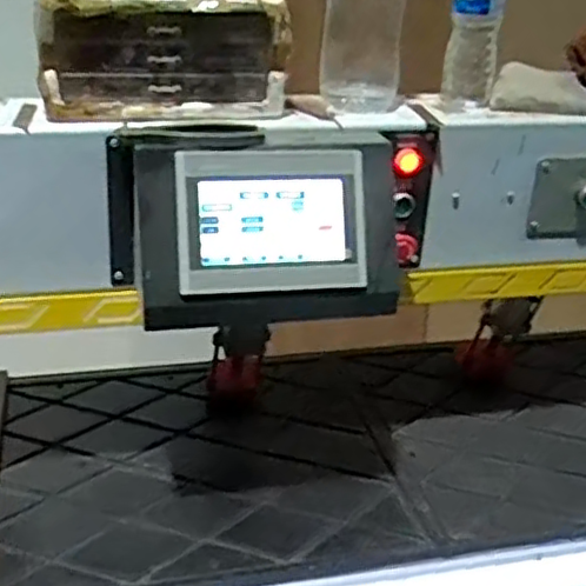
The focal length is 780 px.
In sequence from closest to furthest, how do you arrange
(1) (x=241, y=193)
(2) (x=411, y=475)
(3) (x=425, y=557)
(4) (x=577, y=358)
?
(1) (x=241, y=193) < (3) (x=425, y=557) < (2) (x=411, y=475) < (4) (x=577, y=358)

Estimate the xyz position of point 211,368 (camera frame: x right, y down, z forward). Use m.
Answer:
(-0.123, 0.113, 1.179)

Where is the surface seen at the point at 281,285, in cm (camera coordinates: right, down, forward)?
(-1.2, -0.9, 83.0)

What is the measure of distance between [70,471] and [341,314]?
0.42 meters

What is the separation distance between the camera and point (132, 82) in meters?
0.84

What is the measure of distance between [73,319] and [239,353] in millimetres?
286

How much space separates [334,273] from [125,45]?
330 mm

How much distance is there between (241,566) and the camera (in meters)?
0.91

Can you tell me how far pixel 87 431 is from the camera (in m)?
1.13

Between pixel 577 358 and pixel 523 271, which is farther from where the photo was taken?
pixel 577 358

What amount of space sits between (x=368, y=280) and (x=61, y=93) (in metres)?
0.39

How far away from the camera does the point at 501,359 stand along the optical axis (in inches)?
51.63

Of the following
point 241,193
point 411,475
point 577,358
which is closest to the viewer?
point 241,193

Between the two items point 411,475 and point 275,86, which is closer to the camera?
point 275,86

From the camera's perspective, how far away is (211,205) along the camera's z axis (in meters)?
0.80

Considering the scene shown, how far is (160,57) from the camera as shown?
0.84 metres

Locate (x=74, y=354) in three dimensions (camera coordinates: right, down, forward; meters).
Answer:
(-0.342, 0.096, 1.219)

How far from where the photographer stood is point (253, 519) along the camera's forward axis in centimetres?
94.5

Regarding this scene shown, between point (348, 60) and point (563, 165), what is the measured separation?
0.30 m

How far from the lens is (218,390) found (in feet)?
3.87

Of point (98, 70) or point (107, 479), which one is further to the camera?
point (107, 479)

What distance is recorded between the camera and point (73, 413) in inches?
44.96

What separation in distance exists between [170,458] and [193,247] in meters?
0.39
